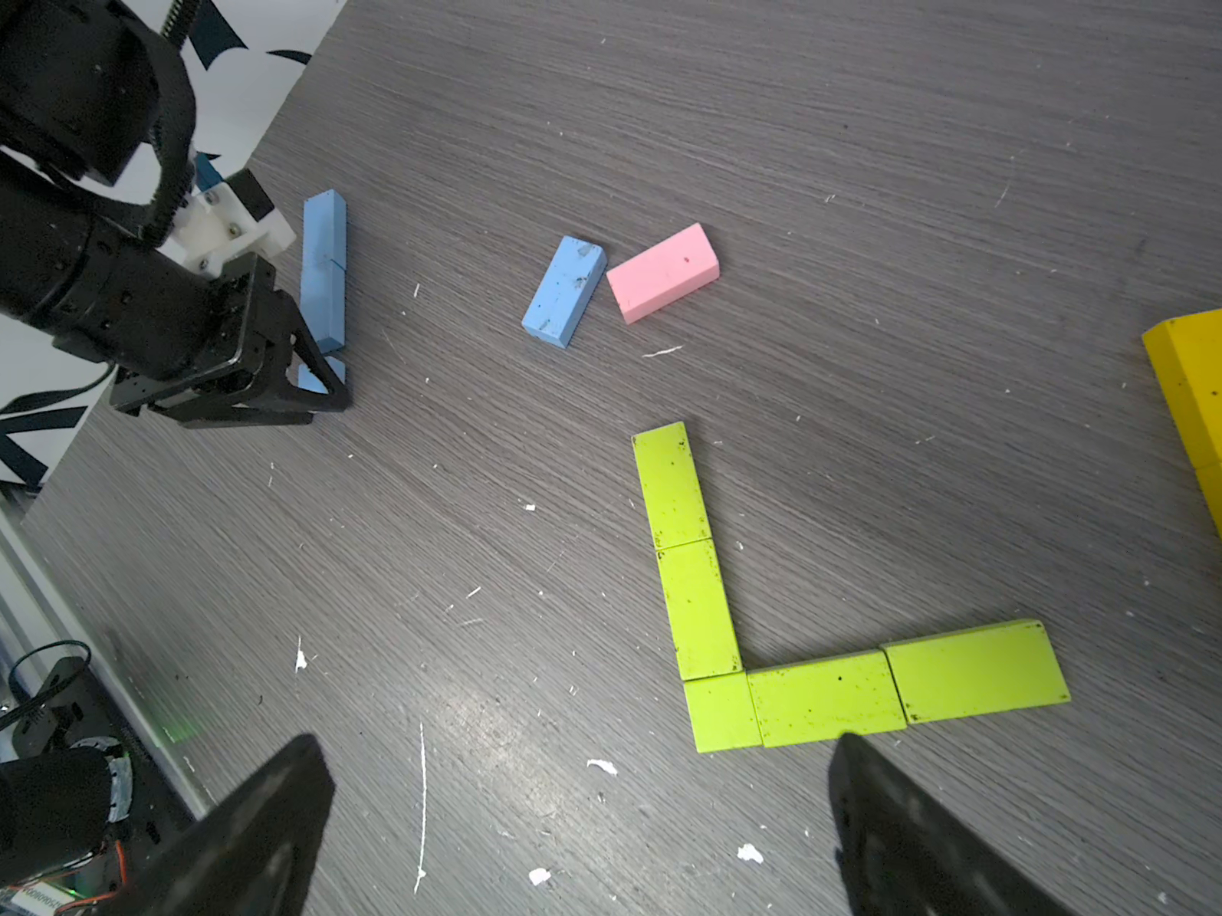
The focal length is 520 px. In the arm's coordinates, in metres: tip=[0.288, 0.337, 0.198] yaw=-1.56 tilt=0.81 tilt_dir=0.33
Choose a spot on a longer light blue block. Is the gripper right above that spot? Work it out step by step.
Longer light blue block: at (322, 271)
Where the gripper would land: (702, 680)
Offset right in the picture ~ -0.263 m
Offset up in the picture ~ 0.259 m
Picture right, in the arm's axes = (cos(yaw), sin(yaw)) = (cos(-1.56), sin(-1.56)) = (0.011, -1.000)
Picture up, in the arm's axes = (-sin(yaw), cos(yaw)) = (1.000, 0.011)
Move = offset right * picture right + offset up * picture up = -0.263 * (0.011, -1.000) + 0.259 * (1.000, 0.011) = (0.256, 0.266) m
Goal = tip + move = (0.288, 0.337) + (0.256, 0.266) = (0.544, 0.603) m
Distance to move = sqrt(0.256**2 + 0.266**2) = 0.369 m
Lined up (within 0.02 m)? 0.369 >= 0.02, so no
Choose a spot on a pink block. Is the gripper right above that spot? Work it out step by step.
Pink block: at (663, 271)
Where the gripper would land: (702, 680)
Offset right in the picture ~ -0.010 m
Offset up in the picture ~ 0.208 m
Picture right, in the arm's axes = (cos(yaw), sin(yaw)) = (cos(-1.56), sin(-1.56)) = (0.011, -1.000)
Picture up, in the arm's axes = (-sin(yaw), cos(yaw)) = (1.000, 0.011)
Move = offset right * picture right + offset up * picture up = -0.010 * (0.011, -1.000) + 0.208 * (1.000, 0.011) = (0.208, 0.012) m
Goal = tip + move = (0.288, 0.337) + (0.208, 0.012) = (0.496, 0.349) m
Distance to move = sqrt(0.208**2 + 0.012**2) = 0.208 m
Lined up (within 0.02 m)? 0.208 >= 0.02, so no
